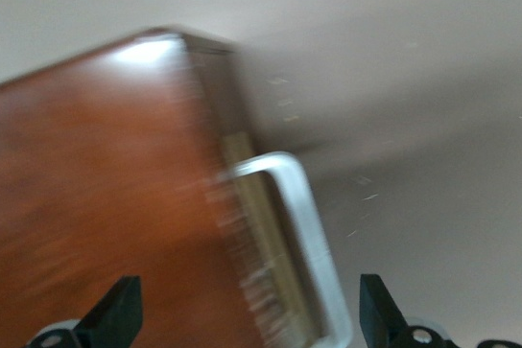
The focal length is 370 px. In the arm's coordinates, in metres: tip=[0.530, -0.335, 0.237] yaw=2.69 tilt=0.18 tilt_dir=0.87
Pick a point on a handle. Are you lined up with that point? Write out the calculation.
Handle: at (283, 166)
Going straight down, the gripper lands at: (262, 224)
Gap right in the picture ≈ 0.012 m
Gap up in the picture ≈ 0.025 m
Picture right, in the arm's axes = (cos(yaw), sin(yaw)) = (cos(2.69), sin(2.69)) = (-0.900, 0.436)
Picture up, in the arm's axes = (-sin(yaw), cos(yaw)) = (-0.436, -0.900)
Move = gap right × picture right + gap up × picture up = 0.012 × (-0.900, 0.436) + 0.025 × (-0.436, -0.900) = (-0.022, -0.017) m
New position = tip + move = (0.530, -0.335) + (-0.022, -0.017) = (0.508, -0.352) m
Length of the move = √((-0.022)² + (-0.017)²) = 0.028 m
Lined up (within 0.02 m)? 0.028 ≥ 0.02, so no
